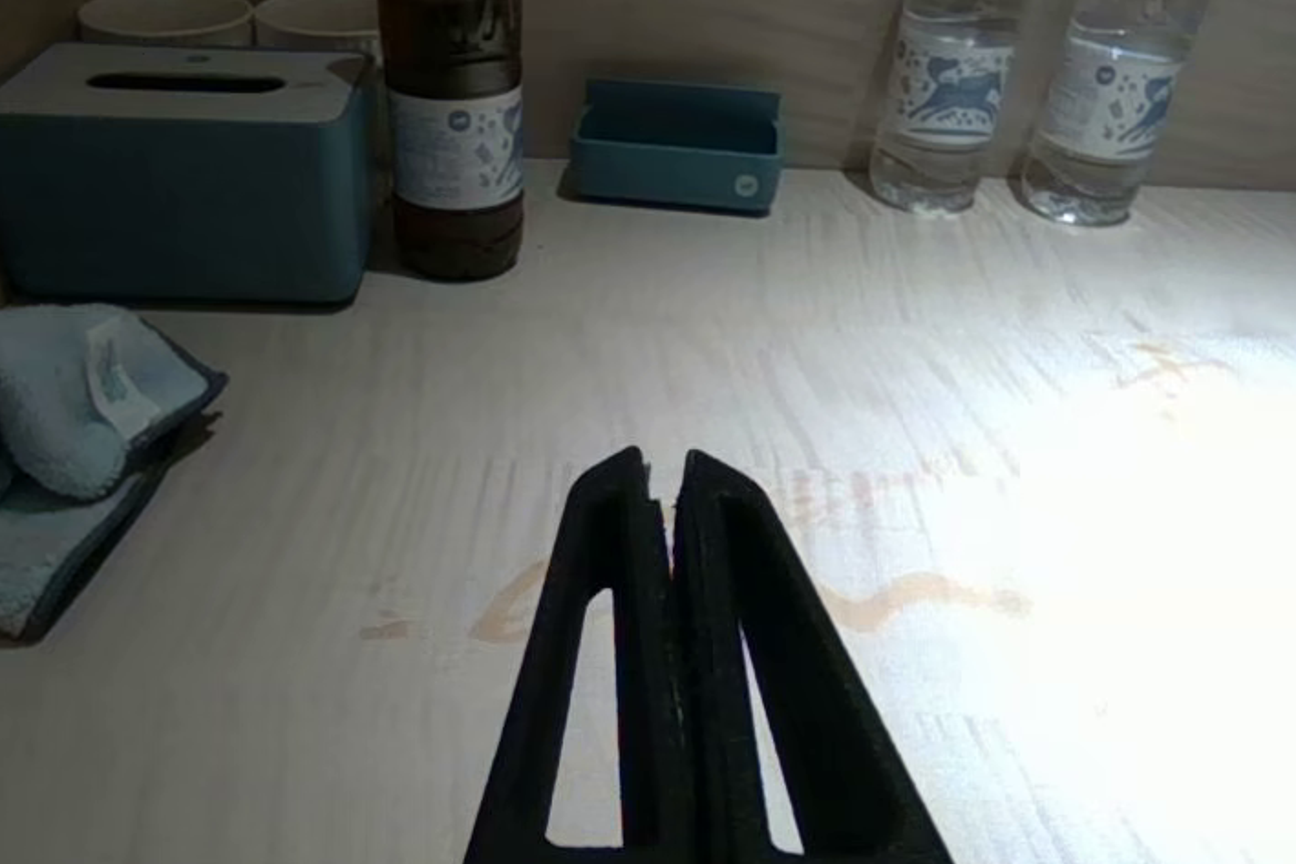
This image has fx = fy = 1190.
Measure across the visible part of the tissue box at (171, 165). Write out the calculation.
Real span: about 12.0 cm
Edge pixels: (168, 304), (174, 46)
Span in pixels = sqrt((174 - 168)^2 + (304 - 46)^2) = 258 px
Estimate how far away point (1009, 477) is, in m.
0.463
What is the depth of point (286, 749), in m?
0.342
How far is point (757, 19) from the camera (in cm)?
65.6
